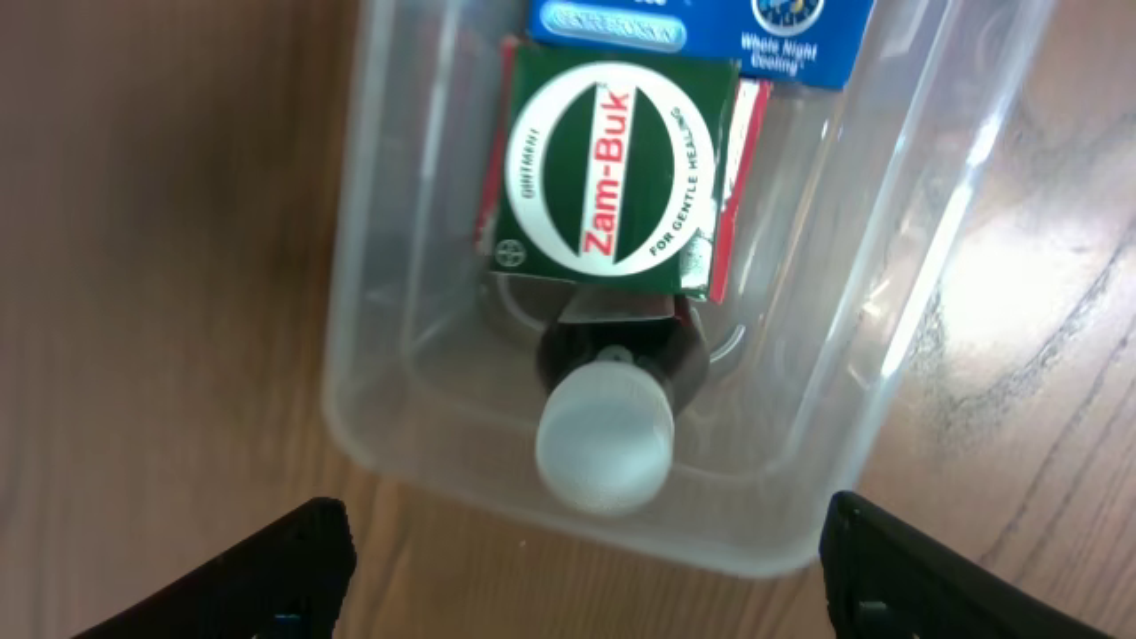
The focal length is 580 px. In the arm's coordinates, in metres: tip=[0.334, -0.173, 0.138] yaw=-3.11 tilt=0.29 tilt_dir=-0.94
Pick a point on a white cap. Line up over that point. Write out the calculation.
White cap: at (606, 433)
Where the gripper would land: (591, 452)
Error right in the image ≈ 0.003 m
Error up in the image ≈ 0.004 m
Image right, in the arm's axes = (cos(yaw), sin(yaw)) = (cos(-3.11), sin(-3.11)) = (-1.000, -0.032)
Image up, in the arm's axes = (-sin(yaw), cos(yaw)) = (0.032, -1.000)
Move = error right × image right + error up × image up = 0.003 × (-1.000, -0.032) + 0.004 × (0.032, -1.000) = (-0.003, -0.004) m
New position = tip + move = (0.334, -0.173) + (-0.003, -0.004) = (0.331, -0.177) m
Length of the move = √((-0.003)² + (-0.004)²) = 0.005 m
Lined up before moving (within 0.02 m)? 0.005 < 0.02, so yes
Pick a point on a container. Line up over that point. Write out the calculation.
Container: at (874, 151)
Where the gripper would land: (591, 452)
Error right in the image ≈ 0.085 m
Error up in the image ≈ 0.070 m
Image right, in the arm's axes = (cos(yaw), sin(yaw)) = (cos(-3.11), sin(-3.11)) = (-1.000, -0.032)
Image up, in the arm's axes = (-sin(yaw), cos(yaw)) = (0.032, -1.000)
Move = error right × image right + error up × image up = 0.085 × (-1.000, -0.032) + 0.070 × (0.032, -1.000) = (-0.083, -0.073) m
New position = tip + move = (0.334, -0.173) + (-0.083, -0.073) = (0.251, -0.246) m
Length of the move = √((-0.083)² + (-0.073)²) = 0.111 m
Lined up before moving (within 0.02 m)? 0.111 ≥ 0.02, so no
